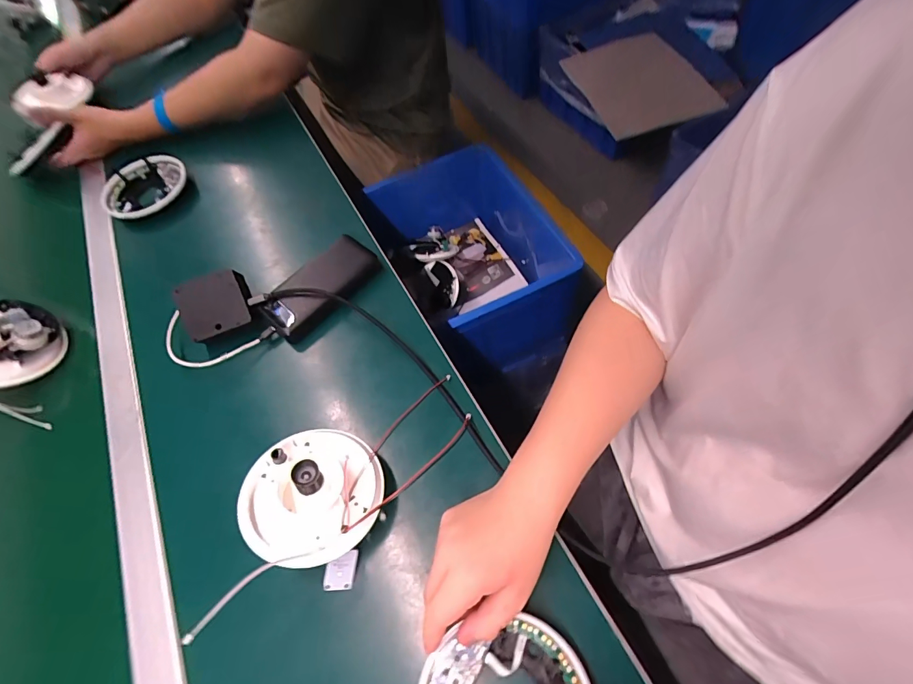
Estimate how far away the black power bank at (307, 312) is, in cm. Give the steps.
Opposite edges: (275, 327), (366, 247)
Real size: about 15.4 cm
Size in pixels = sqrt((366 - 275)^2 + (327 - 247)^2) = 121 px
Focal length: about 420 px
Distance from the camera = focal length * real size / size in pixels = 420 * 15.4 / 121 = 53.5 cm
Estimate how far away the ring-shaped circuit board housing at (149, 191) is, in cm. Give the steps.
Opposite edges: (103, 207), (185, 166)
Real size: about 14.6 cm
Size in pixels = sqrt((185 - 103)^2 + (207 - 166)^2) = 92 px
Distance from the camera = focal length * real size / size in pixels = 420 * 14.6 / 92 = 66.7 cm
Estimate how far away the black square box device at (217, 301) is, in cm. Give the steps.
Opposite edges: (180, 317), (249, 290)
Real size: about 9.2 cm
Size in pixels = sqrt((249 - 180)^2 + (317 - 290)^2) = 74 px
Distance from the camera = focal length * real size / size in pixels = 420 * 9.2 / 74 = 52.2 cm
